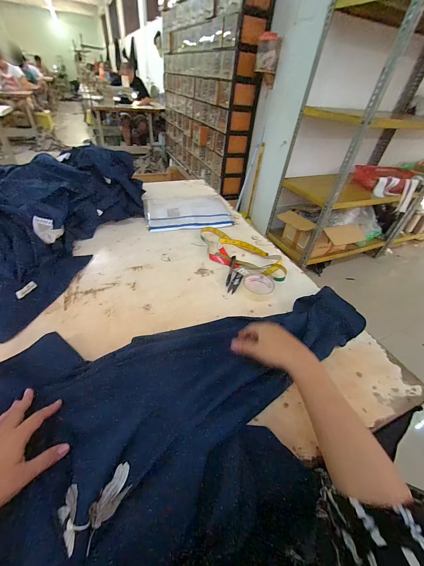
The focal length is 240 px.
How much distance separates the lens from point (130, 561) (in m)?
0.26

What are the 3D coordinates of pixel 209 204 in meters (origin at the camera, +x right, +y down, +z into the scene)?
(-0.010, -0.313, 0.936)

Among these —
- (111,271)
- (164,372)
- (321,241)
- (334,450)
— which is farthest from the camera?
(321,241)

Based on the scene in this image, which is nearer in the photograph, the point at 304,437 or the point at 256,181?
the point at 304,437

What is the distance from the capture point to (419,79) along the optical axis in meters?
1.65

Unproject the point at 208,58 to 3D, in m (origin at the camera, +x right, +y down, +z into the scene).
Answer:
(-0.033, -1.869, 1.958)

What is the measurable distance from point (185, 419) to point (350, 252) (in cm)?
196.0

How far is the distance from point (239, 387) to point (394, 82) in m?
2.42

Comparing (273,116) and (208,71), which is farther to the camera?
(208,71)

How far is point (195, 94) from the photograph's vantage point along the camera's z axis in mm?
2307

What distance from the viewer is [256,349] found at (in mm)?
390

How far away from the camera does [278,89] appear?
65.14 inches

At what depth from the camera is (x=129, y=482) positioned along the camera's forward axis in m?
0.30

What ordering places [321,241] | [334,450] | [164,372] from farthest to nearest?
1. [321,241]
2. [164,372]
3. [334,450]

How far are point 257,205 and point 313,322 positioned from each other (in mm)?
1791

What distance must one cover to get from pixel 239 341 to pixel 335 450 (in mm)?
191

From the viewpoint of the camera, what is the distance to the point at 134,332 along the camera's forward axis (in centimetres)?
49.0

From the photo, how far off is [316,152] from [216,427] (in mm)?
1830

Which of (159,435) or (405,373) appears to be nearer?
(159,435)

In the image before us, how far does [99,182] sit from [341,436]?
0.93 metres

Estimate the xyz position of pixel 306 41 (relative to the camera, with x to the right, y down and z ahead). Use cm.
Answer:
(55.0, -140.5, 136.9)

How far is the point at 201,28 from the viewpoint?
201.9 cm

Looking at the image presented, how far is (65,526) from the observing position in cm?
26.6
